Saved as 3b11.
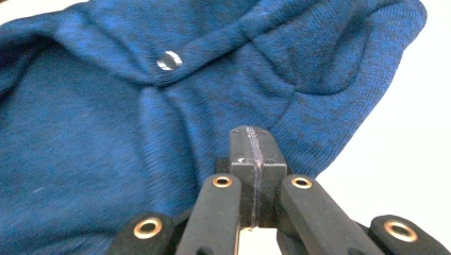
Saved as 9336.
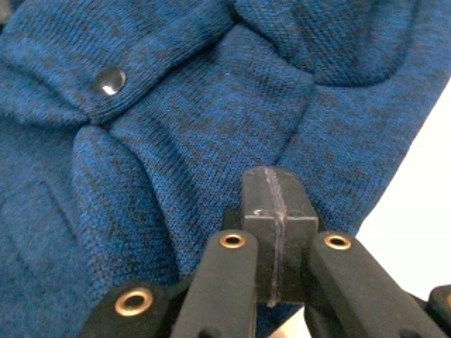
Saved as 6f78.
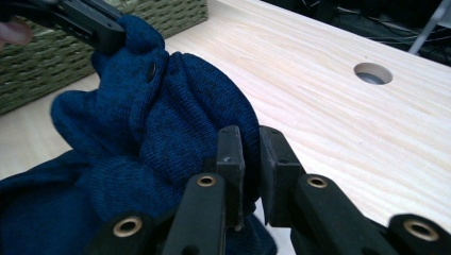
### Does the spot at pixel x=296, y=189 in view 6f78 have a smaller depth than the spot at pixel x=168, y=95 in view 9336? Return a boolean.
true

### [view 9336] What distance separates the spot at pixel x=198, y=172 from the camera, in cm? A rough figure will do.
13 centimetres

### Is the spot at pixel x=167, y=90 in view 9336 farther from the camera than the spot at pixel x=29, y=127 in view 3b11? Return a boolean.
false

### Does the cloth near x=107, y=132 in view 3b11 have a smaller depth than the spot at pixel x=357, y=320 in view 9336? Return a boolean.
false

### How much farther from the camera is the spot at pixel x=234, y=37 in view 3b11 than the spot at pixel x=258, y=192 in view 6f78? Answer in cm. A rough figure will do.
8 centimetres

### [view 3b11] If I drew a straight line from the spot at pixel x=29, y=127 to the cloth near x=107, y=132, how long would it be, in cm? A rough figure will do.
7 centimetres

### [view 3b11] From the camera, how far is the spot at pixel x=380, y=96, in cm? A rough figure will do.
13 centimetres

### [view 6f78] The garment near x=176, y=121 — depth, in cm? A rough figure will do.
11 centimetres

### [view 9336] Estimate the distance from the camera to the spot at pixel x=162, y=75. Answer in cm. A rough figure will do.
15 centimetres

